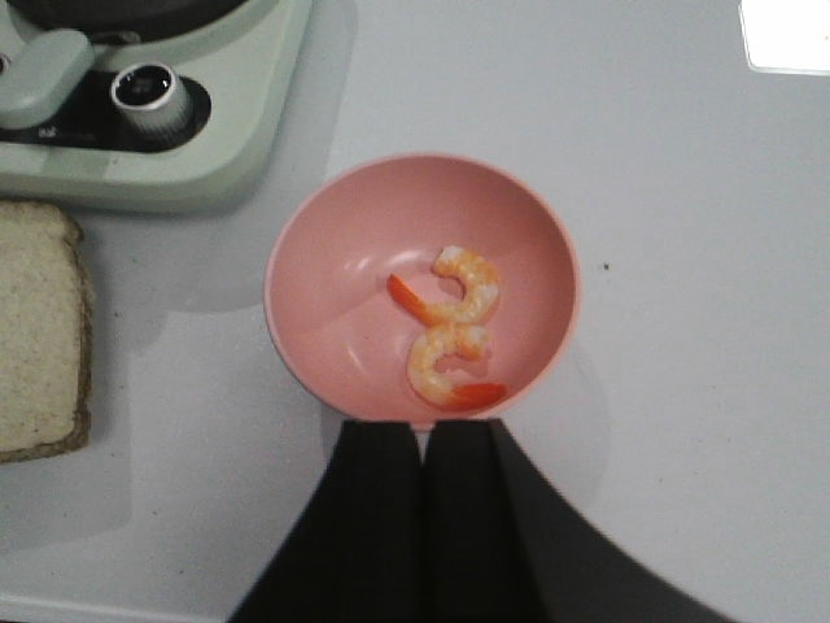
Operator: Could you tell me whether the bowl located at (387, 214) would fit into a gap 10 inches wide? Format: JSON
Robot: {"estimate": true}
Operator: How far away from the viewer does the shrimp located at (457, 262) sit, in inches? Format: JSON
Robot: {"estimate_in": 12.6}
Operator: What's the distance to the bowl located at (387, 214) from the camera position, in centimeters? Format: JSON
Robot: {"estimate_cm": 31.7}
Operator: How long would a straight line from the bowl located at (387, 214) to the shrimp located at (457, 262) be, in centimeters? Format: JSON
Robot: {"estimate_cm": 4.2}
